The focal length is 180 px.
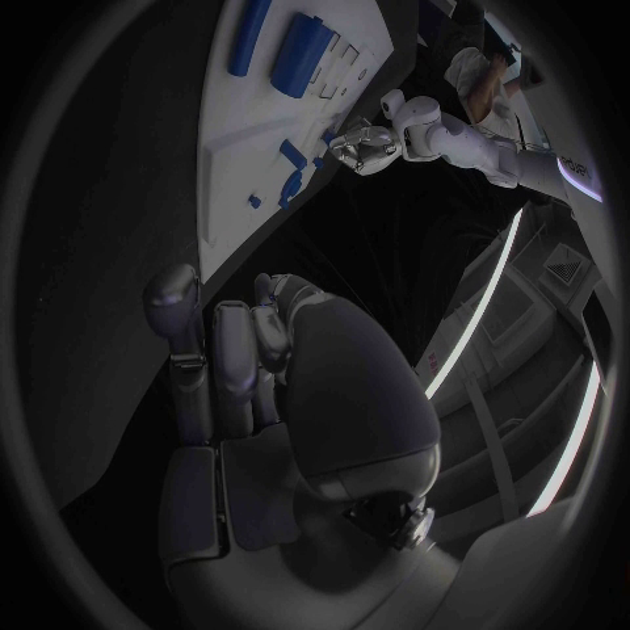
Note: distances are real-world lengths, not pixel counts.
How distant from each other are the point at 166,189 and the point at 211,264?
0.565 feet

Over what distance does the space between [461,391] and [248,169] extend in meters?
2.581

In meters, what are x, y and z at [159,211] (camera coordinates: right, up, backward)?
(-0.131, 0.071, -0.112)

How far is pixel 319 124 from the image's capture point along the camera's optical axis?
0.230 metres

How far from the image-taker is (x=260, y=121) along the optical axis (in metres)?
0.135

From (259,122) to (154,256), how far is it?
151 millimetres

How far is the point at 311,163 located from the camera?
373 mm

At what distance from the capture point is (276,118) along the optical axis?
149 mm

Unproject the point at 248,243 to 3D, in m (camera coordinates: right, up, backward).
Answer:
(-0.141, 0.131, -0.386)

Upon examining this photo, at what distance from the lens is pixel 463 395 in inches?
63.11

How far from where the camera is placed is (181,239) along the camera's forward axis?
16.7 cm

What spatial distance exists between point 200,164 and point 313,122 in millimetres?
196

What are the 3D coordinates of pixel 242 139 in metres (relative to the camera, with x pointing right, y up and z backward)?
(-0.062, 0.127, -0.126)

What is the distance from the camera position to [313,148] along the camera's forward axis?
0.301m

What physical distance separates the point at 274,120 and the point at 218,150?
0.084m

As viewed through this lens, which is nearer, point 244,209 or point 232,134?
point 232,134

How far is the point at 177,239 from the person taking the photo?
160 mm

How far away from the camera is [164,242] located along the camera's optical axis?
0.140m

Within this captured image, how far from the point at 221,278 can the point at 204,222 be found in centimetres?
21.4
